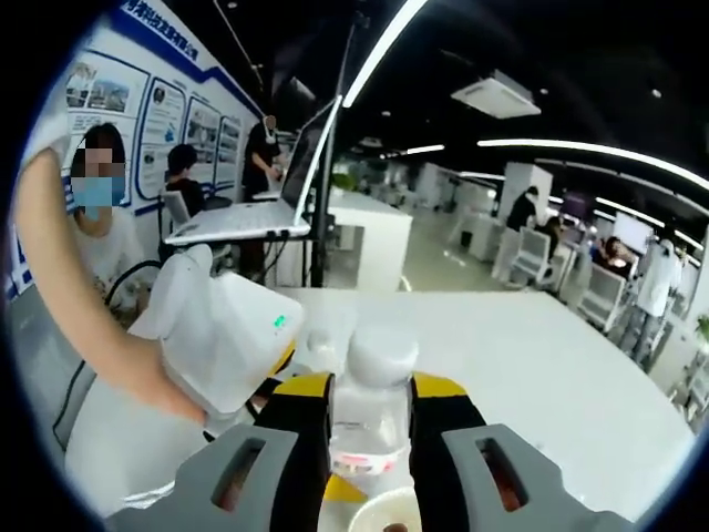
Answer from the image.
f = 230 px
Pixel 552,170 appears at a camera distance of 309cm.
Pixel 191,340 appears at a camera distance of 7cm.
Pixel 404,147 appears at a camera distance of 437cm.
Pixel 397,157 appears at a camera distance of 438cm.
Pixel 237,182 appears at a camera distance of 368cm.
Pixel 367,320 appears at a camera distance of 43cm.
